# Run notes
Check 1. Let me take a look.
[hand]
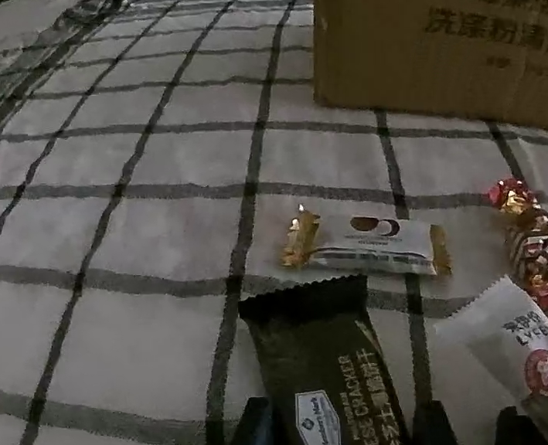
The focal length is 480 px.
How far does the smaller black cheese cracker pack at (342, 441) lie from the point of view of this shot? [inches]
around 4.2 inches
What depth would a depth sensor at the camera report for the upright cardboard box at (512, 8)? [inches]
around 7.1 inches
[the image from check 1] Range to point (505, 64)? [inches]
around 7.9 inches
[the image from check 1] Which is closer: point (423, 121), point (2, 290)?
point (2, 290)
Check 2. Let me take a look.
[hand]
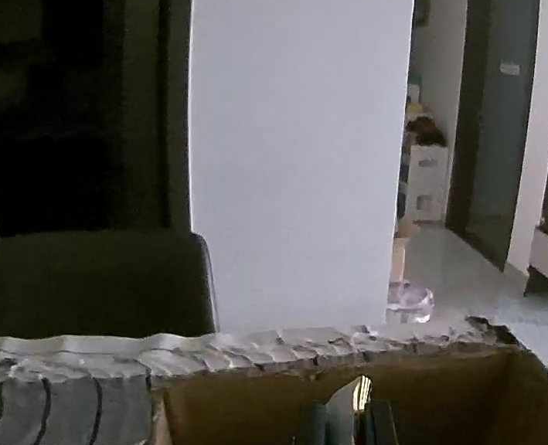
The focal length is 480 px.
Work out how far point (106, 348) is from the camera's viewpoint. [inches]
around 21.2 inches
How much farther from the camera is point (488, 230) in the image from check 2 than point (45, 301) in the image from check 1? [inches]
108.9 inches
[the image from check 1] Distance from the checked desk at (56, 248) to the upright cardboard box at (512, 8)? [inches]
around 8.7 inches
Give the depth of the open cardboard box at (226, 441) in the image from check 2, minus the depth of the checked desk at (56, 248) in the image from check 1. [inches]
3.0 inches
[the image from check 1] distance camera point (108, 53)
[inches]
around 13.4 inches
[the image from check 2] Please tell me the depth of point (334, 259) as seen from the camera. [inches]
around 55.0 inches
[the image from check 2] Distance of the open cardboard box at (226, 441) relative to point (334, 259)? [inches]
around 45.7 inches
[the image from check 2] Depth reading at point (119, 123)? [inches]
around 55.8 inches
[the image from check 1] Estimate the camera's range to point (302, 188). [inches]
around 7.6 inches
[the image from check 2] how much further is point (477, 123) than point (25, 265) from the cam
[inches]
around 100.4 inches
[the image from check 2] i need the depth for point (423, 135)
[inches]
around 138.8 inches
